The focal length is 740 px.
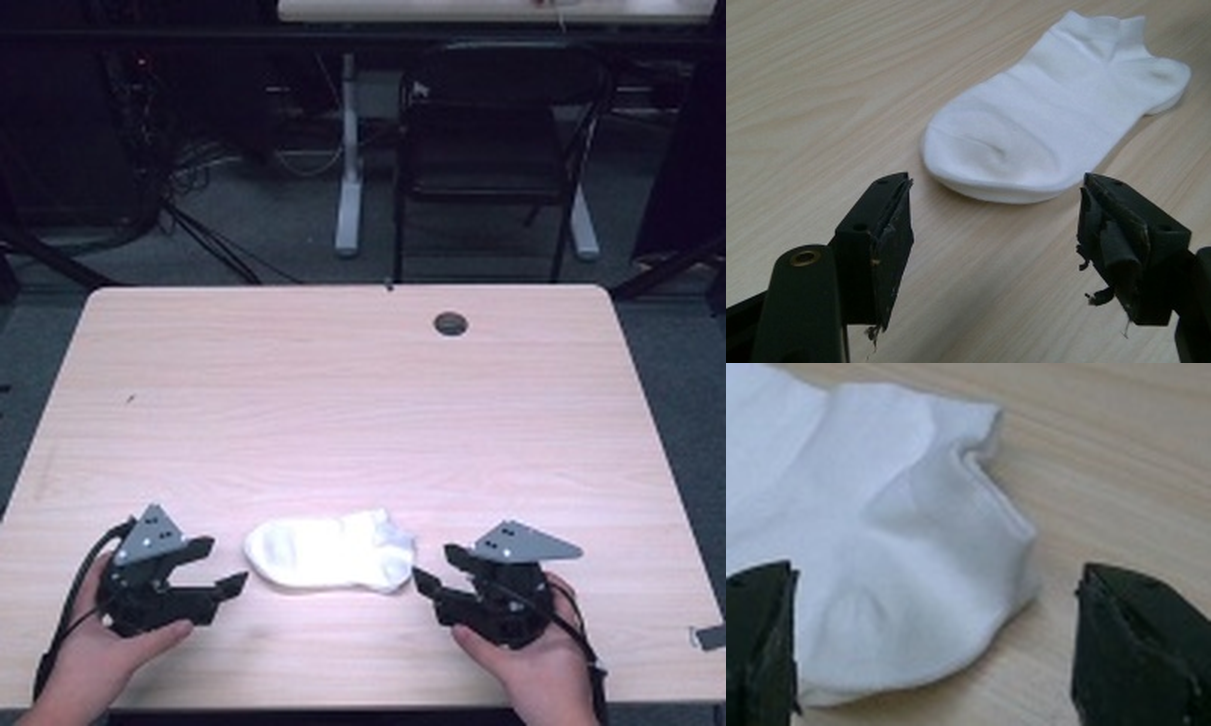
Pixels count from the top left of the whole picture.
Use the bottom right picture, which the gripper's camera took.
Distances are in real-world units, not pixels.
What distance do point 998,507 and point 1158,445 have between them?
0.197ft

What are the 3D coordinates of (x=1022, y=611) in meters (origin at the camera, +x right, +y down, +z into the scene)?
(0.013, 0.017, 0.185)

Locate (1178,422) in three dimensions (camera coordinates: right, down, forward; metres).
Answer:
(0.059, -0.035, 0.223)

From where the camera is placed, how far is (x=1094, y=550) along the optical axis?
0.196 metres

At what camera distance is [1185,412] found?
0.226 meters

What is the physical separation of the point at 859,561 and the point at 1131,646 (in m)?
0.116

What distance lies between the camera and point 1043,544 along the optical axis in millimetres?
198

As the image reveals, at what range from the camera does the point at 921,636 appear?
0.175 meters

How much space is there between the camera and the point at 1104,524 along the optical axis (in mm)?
201

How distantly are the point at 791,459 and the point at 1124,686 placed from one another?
0.513ft

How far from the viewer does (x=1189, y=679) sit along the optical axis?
69 millimetres

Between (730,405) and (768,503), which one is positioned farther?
(730,405)

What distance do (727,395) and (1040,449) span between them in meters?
0.099

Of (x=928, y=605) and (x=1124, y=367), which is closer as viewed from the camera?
(x=928, y=605)

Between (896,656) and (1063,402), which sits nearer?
(896,656)

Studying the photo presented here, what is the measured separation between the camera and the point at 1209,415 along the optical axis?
8.85 inches

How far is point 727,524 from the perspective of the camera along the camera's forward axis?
20.0cm
